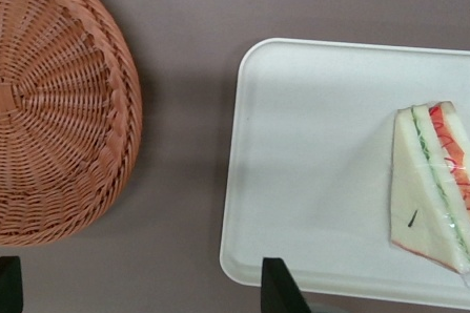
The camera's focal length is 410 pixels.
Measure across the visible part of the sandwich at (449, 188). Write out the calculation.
Physical span ≈ 14.8 cm
Endpoints: (449, 102), (449, 268)
Span in pixels = 268 - 102 = 166 px
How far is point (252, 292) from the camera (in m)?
0.461
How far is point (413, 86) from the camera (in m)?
0.375
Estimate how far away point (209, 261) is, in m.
0.455
